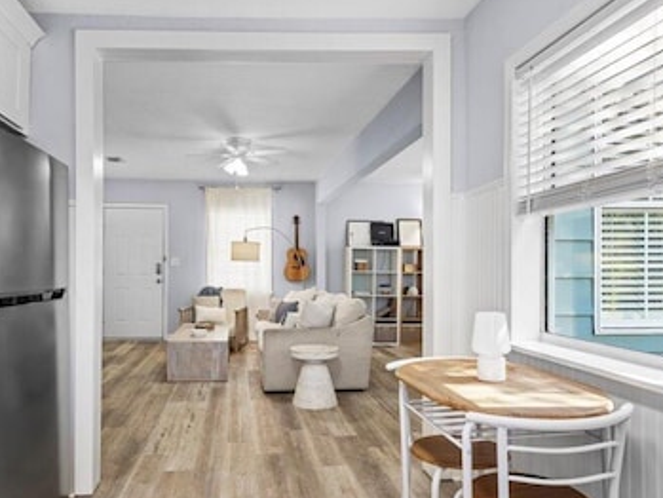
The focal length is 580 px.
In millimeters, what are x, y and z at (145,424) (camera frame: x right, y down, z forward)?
(-1366, 1283, 3993)

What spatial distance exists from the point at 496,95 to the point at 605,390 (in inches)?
57.6

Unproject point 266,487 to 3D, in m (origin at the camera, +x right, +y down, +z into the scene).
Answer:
(-0.34, 1.25, 2.90)

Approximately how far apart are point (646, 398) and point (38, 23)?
3.07 metres

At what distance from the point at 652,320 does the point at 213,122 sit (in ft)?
13.9

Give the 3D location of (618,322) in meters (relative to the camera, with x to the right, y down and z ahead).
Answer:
(1.09, 0.29, 2.36)

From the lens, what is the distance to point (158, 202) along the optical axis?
341 inches

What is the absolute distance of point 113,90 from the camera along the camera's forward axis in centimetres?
447

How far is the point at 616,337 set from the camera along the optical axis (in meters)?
2.33

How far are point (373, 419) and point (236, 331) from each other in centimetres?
350

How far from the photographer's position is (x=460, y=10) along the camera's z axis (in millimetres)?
3108

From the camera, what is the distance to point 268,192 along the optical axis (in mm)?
8871

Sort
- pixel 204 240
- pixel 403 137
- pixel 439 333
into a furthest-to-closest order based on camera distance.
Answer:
pixel 204 240
pixel 403 137
pixel 439 333

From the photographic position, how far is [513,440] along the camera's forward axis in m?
2.26

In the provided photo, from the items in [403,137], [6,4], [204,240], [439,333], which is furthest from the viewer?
[204,240]

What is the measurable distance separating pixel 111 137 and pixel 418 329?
16.2ft

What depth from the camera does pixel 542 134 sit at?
2.49 m

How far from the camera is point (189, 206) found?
8749mm

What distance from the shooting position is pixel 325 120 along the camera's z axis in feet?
18.0

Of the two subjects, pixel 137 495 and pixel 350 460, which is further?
pixel 350 460

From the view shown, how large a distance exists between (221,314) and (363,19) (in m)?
4.82

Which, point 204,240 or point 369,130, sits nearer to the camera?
point 369,130

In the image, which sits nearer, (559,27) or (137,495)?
(559,27)
